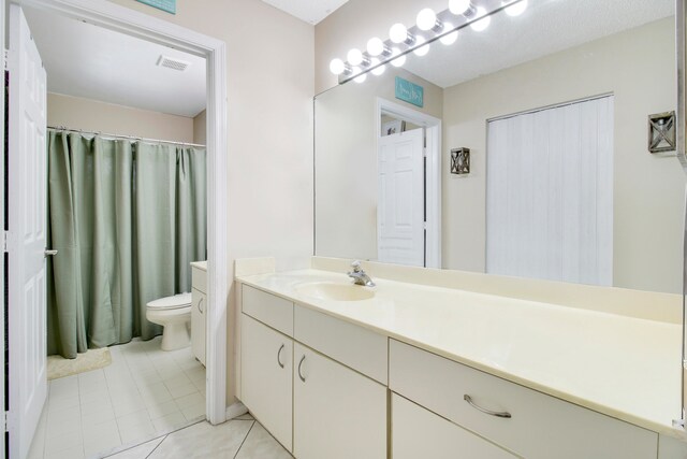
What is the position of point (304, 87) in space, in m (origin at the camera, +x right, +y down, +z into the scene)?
(-0.25, -0.89, 2.07)

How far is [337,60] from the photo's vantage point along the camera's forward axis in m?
1.89

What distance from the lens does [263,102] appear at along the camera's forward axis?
187 centimetres

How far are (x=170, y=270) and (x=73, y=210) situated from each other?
88 cm

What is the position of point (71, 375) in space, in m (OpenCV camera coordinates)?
(-1.85, 0.99, 2.25)

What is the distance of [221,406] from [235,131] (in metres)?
1.44

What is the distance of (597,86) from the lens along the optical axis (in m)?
1.06

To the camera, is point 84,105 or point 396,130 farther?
point 84,105

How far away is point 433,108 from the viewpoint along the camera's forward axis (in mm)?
1526

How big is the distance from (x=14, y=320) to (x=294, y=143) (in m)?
1.53

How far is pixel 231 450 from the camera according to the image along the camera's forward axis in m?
1.51

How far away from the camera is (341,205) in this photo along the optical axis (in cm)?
203

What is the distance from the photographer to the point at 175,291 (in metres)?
3.16

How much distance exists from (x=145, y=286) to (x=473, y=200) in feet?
9.37

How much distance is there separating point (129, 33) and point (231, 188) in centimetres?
81

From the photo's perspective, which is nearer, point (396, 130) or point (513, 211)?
point (513, 211)

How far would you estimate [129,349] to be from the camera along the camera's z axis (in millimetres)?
2727

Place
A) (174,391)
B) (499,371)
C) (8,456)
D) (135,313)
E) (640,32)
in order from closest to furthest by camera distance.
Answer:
(499,371) < (640,32) < (8,456) < (174,391) < (135,313)

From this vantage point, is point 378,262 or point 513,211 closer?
point 513,211

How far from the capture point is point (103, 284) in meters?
2.75

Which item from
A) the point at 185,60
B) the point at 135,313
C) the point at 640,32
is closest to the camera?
the point at 640,32

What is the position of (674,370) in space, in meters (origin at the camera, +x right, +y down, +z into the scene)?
(0.68, 0.29, 0.68)

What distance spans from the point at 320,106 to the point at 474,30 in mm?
990
